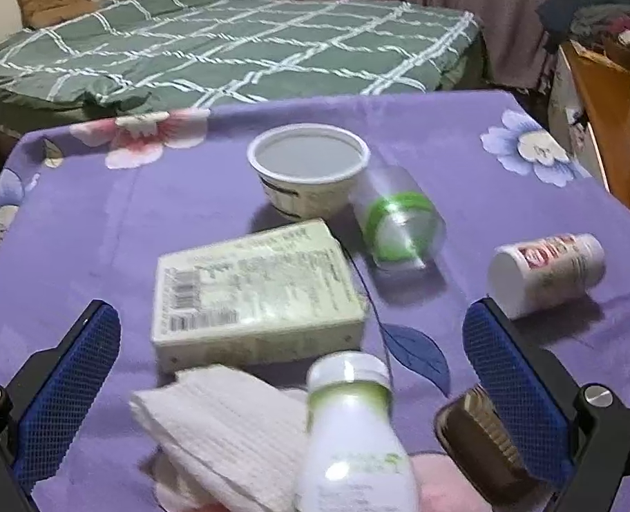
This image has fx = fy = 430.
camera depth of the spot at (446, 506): 17.6 centimetres.
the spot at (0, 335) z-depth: 23.6 centimetres.
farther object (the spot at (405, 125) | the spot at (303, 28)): The spot at (303, 28).
